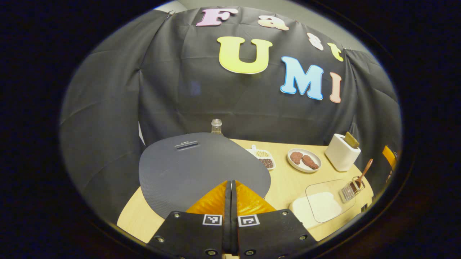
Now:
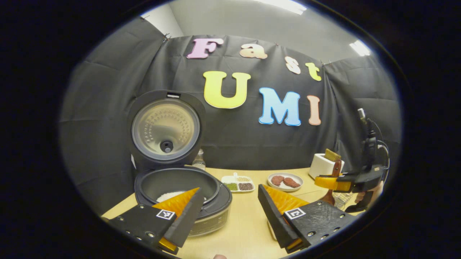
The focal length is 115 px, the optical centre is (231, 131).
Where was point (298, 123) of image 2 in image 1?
[320, 97]
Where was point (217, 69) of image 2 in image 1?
[233, 35]
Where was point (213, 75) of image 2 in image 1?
[229, 40]
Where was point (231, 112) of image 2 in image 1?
[249, 78]
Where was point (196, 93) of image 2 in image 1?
[210, 58]
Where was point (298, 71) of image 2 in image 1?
[321, 48]
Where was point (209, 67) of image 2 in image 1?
[224, 34]
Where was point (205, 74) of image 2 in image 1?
[219, 39]
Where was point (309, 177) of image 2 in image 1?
[326, 158]
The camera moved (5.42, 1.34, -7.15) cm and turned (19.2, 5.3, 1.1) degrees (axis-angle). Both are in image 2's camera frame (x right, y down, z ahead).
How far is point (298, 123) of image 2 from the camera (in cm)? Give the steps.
Match in image 1: (320, 97)
Lens distortion: too large to triangulate
Estimated depth: about 86.8 cm
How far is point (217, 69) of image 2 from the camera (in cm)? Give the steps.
Match in image 1: (233, 35)
Lens distortion: too large to triangulate
Estimated depth: about 80.3 cm
